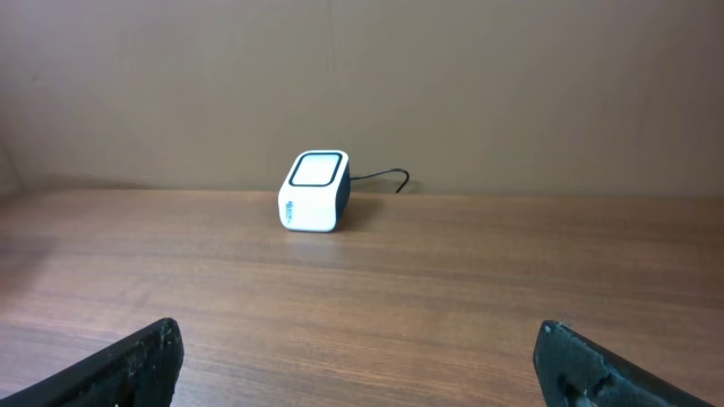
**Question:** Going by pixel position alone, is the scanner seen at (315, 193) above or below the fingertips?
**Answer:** above

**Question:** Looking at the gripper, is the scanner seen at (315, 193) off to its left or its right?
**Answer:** left

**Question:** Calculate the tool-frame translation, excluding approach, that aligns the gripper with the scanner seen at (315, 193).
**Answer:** left: 0.064 metres; down: 0.135 metres

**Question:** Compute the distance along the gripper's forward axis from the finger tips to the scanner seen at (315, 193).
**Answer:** roughly 0.408 metres

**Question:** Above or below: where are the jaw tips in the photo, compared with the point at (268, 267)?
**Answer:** below

